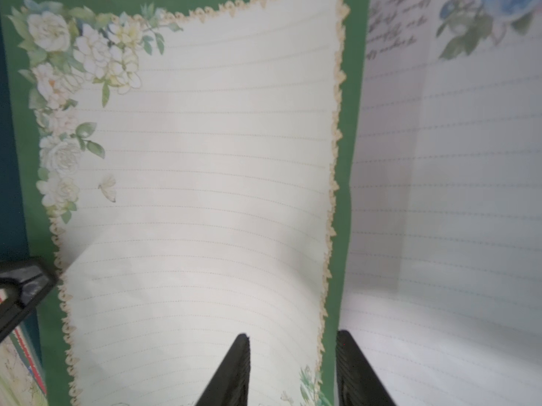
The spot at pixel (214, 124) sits 11.7 cm from the camera.
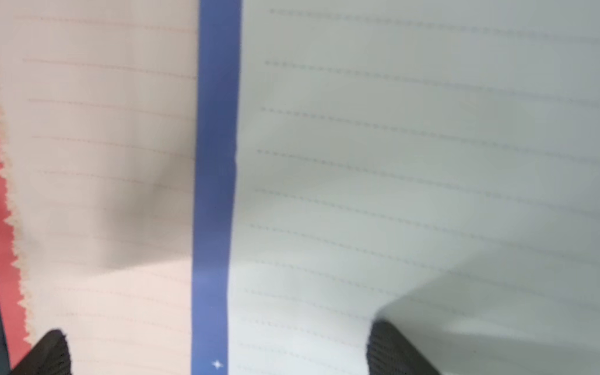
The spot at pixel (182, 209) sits 9.4 cm from the camera.
